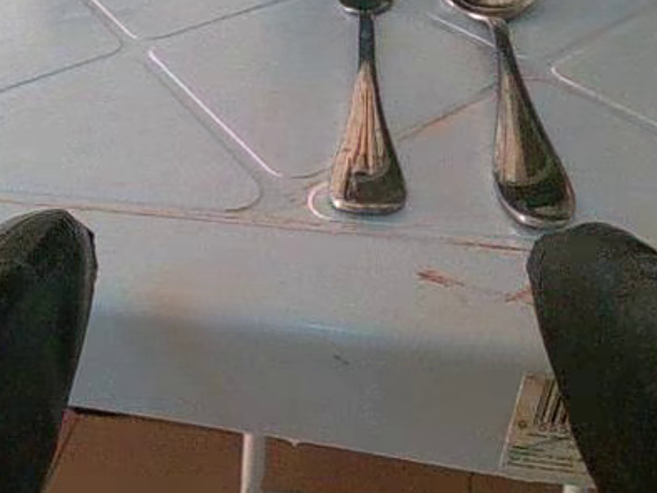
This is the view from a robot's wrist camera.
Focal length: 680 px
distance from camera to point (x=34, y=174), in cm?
18.3 centimetres or so.

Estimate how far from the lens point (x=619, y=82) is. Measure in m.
Its depth is about 0.226 metres.

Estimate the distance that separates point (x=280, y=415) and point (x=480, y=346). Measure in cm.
They're about 4.7 centimetres apart.

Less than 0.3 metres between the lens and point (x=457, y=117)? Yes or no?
yes

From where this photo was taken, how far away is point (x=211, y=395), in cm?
Approximately 15.2 centimetres.

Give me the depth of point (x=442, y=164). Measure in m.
I'd say 0.185 metres.

